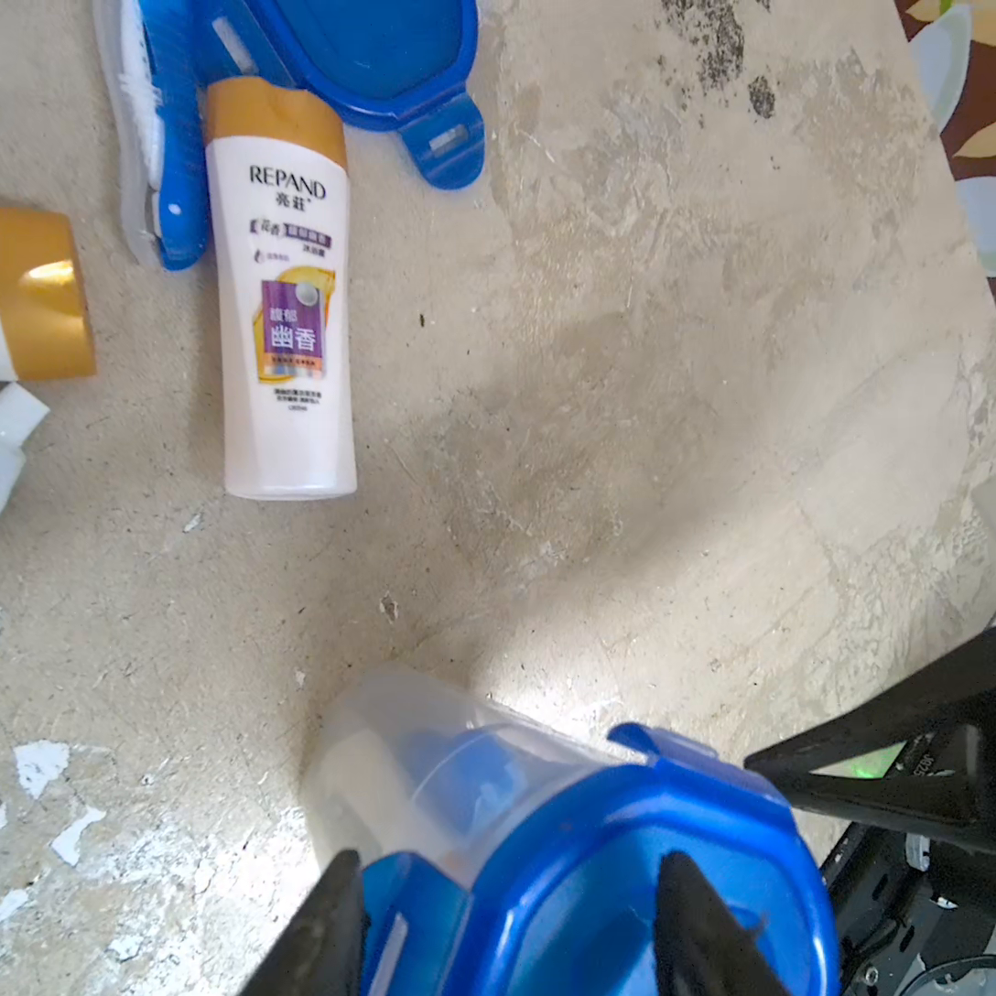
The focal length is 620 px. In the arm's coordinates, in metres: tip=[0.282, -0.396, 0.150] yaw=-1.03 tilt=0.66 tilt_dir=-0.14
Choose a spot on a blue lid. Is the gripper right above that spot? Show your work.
Blue lid: pixel (511, 970)
Where the gripper would land: (510, 891)
Error right in the image ≈ -0.004 m
Error up in the image ≈ -0.005 m
Image right, in the arm's axes = (cos(yaw), sin(yaw)) = (cos(-1.03), sin(-1.03)) = (0.515, -0.857)
Image up, in the arm's axes = (-sin(yaw), cos(yaw)) = (0.857, 0.515)
Move = error right · image right + error up · image up = -0.004 · (0.515, -0.857) + (-0.005) · (0.857, 0.515) = (-0.006, 0.001) m
Goal = tip + move = (0.282, -0.396) + (-0.006, 0.001) = (0.276, -0.395) m
Length of the move = √((-0.006)² + 0.001²) = 0.006 m
Lined up (within 0.02 m)? 0.006 < 0.02, so yes
